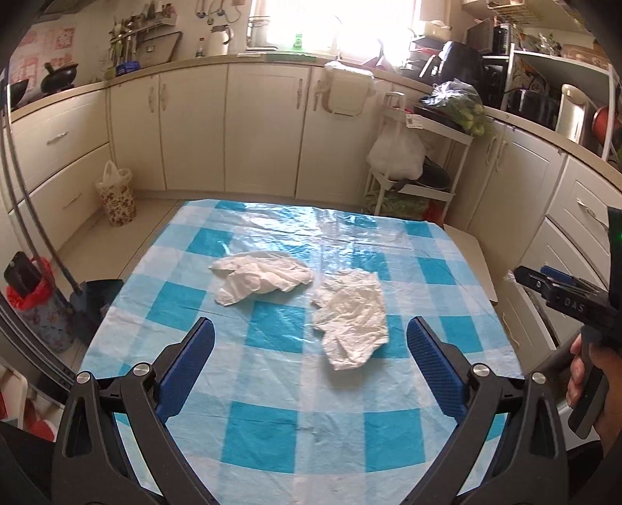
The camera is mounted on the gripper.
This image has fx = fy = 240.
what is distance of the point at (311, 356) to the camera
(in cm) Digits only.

20.8

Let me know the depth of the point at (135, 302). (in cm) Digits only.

21.3

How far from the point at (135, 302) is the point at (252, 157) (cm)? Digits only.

99.2

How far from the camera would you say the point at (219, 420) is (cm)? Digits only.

14.5

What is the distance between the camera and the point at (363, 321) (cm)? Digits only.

23.1

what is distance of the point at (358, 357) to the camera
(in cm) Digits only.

19.9

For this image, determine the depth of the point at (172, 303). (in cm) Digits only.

22.5

